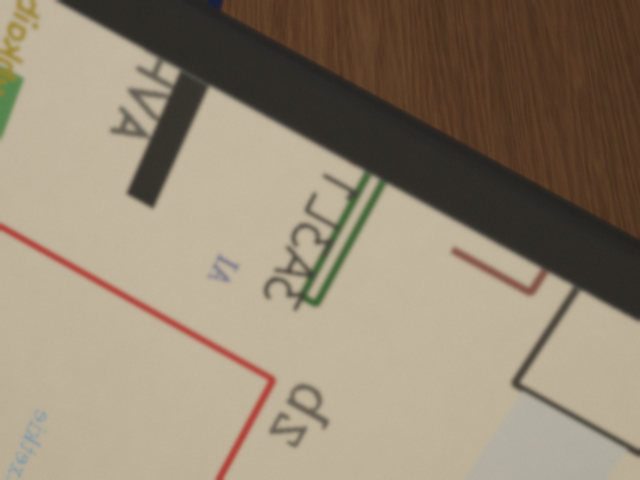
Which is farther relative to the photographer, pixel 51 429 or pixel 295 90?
pixel 51 429

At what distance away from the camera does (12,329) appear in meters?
0.180

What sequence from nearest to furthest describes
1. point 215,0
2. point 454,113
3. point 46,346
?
point 46,346 < point 215,0 < point 454,113

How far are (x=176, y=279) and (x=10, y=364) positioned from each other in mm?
36

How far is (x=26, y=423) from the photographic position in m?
0.185

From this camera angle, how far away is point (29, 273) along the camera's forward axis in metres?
0.176

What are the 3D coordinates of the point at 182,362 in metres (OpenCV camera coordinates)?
(-0.022, 0.020, 0.175)

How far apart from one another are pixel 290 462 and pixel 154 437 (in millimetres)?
24

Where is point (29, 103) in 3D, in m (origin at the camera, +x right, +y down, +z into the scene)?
(-0.045, -0.021, 0.166)

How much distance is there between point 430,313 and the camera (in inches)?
6.39

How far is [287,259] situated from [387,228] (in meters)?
0.017

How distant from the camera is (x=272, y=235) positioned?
0.538 ft

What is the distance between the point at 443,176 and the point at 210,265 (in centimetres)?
4.0

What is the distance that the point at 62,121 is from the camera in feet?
0.544

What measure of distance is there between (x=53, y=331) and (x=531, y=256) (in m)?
0.079

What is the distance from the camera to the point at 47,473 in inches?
7.39

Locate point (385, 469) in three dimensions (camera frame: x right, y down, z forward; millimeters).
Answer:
(11, 37, 173)

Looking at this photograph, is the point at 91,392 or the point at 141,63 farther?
the point at 91,392

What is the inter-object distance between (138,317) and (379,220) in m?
0.044

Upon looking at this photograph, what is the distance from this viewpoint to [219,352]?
0.566 feet

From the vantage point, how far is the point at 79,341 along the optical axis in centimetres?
17.8

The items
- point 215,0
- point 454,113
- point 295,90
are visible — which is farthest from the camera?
point 454,113
